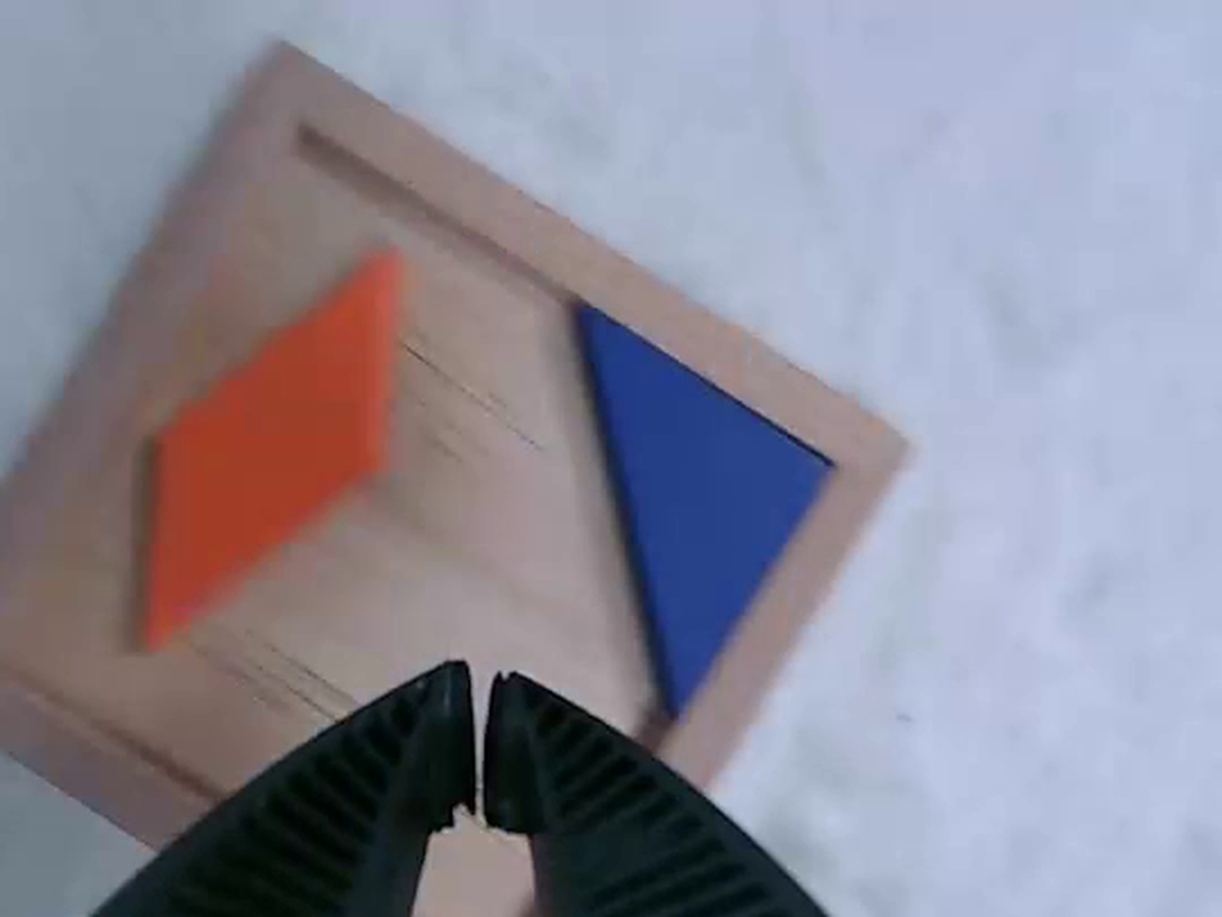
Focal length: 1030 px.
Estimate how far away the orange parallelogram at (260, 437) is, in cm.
17.6
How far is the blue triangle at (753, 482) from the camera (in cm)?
16.9
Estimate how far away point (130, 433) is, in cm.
17.7
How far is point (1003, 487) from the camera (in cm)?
17.6
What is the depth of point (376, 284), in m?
0.176
